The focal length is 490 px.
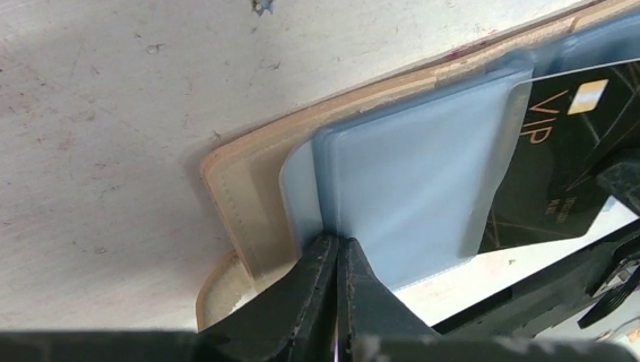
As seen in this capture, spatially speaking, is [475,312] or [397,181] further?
[475,312]

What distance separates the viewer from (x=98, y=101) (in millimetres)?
90

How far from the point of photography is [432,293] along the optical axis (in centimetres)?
23.4

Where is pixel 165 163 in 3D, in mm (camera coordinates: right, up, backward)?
(-33, 4, -107)

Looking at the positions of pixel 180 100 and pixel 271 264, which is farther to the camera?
pixel 271 264

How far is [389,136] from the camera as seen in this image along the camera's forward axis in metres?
0.12

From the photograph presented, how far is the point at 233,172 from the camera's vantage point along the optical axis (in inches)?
4.46

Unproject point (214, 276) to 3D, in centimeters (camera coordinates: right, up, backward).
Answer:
(-3.0, -2.8, -14.3)

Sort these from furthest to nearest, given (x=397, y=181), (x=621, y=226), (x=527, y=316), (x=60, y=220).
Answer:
(x=527, y=316), (x=621, y=226), (x=397, y=181), (x=60, y=220)

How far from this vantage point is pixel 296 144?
114 millimetres

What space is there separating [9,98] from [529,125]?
4.89 inches

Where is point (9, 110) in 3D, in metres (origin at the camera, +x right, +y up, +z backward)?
(-0.051, 0.012, -0.085)

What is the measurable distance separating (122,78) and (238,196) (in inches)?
1.58

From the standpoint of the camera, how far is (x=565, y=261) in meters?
0.31

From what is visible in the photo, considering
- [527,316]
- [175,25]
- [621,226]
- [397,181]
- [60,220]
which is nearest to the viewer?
[175,25]

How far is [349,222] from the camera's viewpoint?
139mm

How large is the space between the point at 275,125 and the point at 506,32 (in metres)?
0.06

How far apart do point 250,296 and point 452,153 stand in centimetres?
7.7

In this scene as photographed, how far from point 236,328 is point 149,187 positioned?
0.04 meters

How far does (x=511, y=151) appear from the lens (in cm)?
14.5

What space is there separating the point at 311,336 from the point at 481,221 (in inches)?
4.22

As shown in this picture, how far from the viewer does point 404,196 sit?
0.14m

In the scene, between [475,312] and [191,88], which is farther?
[475,312]
